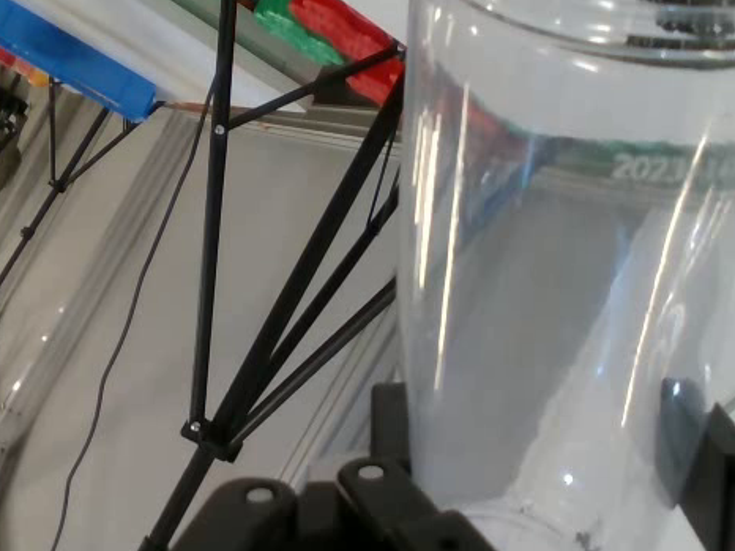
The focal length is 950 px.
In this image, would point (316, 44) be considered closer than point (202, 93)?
Yes

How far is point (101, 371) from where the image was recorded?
239.2 cm

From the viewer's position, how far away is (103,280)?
2.777 m

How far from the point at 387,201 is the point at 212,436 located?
1.156 ft

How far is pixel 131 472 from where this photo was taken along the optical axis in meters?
1.915

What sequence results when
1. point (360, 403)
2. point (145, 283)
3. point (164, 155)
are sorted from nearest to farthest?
1. point (360, 403)
2. point (145, 283)
3. point (164, 155)

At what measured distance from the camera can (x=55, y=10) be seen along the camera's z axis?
5.781 feet

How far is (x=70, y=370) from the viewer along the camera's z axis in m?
2.655

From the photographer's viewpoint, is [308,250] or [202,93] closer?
[308,250]

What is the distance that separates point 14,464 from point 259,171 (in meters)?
1.204

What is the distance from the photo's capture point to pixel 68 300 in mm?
2863

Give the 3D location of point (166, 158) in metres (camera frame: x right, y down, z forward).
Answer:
(-0.579, -0.337, 2.741)

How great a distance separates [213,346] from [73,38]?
2.399 feet

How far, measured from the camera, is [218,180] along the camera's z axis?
3.081 ft

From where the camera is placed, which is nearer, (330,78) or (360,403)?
(330,78)

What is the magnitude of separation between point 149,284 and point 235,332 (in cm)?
64.3

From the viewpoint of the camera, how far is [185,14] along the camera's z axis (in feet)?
4.171

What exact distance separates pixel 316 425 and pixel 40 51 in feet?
3.953

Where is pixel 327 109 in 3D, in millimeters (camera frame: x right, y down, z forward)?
(-74, -307, 1761)

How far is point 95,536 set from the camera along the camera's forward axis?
1.921 meters

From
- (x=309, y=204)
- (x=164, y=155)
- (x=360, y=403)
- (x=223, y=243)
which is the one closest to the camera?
(x=360, y=403)

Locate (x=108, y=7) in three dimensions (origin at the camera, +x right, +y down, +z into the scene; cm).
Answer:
(-38.7, -40.1, 142.5)

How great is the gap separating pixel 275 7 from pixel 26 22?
0.993 meters
